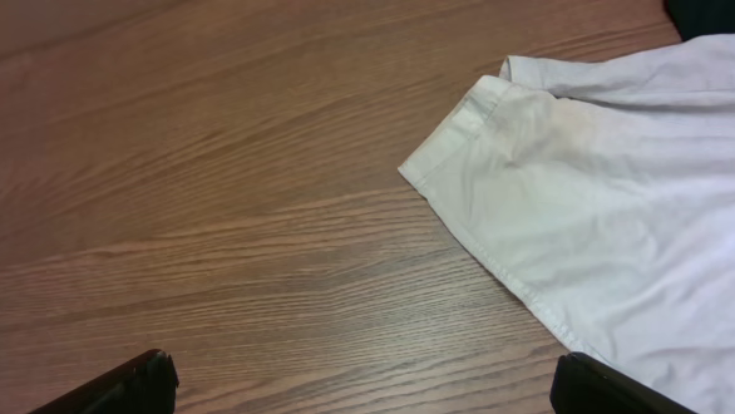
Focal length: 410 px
**Question:** What lateral offset separates the cream garment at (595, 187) from the gripper's fingertips, in cm?
**Answer:** right by 19.3

**Question:** How far should I advance the hand so its fingertips are level with the cream garment, in cm? Number only.
**Answer:** 25.2

